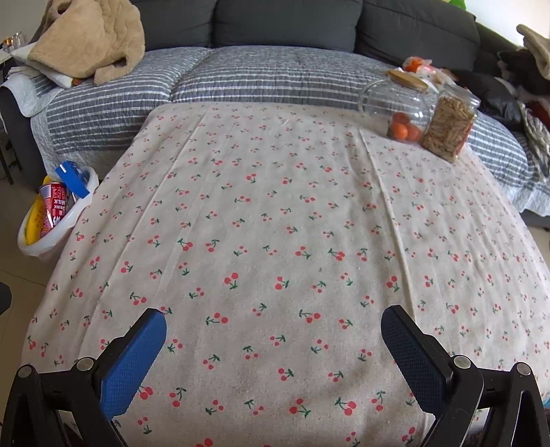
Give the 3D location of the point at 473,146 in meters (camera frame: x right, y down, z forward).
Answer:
(0.546, -0.236, 0.516)

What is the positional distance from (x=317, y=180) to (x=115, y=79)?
2.022ft

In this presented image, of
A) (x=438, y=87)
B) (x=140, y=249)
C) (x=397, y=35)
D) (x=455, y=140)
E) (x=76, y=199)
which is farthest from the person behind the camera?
(x=397, y=35)

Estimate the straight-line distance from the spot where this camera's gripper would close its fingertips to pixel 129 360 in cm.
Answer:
8.0

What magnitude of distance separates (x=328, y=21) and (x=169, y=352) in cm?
108.9

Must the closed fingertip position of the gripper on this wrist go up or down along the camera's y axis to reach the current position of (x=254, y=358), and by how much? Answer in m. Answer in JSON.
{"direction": "down", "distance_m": 0.062}

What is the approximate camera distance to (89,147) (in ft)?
1.834

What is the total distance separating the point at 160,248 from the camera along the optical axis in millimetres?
243

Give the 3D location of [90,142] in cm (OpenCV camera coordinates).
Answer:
(-52.4, -25.3, 54.8)

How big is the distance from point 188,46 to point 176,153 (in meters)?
0.767

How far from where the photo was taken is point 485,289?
0.224 m

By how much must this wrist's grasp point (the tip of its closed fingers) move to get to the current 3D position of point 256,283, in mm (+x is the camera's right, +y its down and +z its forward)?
(-18, 10, 97)

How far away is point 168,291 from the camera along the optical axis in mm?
212

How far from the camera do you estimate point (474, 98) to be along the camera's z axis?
32.2 cm

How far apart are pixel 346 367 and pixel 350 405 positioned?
0.108ft

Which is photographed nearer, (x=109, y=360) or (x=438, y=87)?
(x=109, y=360)

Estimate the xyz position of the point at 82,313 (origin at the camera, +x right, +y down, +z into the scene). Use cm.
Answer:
(-18.5, 7.8, 18.2)

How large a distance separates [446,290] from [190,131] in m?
0.440

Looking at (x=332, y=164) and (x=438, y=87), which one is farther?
(x=438, y=87)

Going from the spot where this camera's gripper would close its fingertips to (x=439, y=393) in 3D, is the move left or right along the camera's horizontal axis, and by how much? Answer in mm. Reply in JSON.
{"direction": "right", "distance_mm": 50}

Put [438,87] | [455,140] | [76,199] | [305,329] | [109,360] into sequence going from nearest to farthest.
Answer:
[109,360]
[305,329]
[76,199]
[455,140]
[438,87]

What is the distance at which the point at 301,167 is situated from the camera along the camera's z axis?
13.67 inches

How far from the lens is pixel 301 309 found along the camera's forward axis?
0.211 m

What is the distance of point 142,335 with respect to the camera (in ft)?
0.260

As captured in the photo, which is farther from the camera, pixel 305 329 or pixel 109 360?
pixel 305 329

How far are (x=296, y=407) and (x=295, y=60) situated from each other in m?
0.757

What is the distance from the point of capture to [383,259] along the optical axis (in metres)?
0.248
